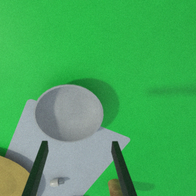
Guess how far the bowl at <68, 113> is from the lens.
~28.3 centimetres
Find the depth of the plug at <57, 182>.
~35.9 centimetres
Is the surface at <89, 152> nearer the camera than the surface at <155, 78> is? Return a boolean.
False
Where along the depth axis is the surface at <127, 3>, counting from the camera?
~21.7 centimetres
So which is further, the surface at <146, 183> or the surface at <63, 115>?
The surface at <146, 183>
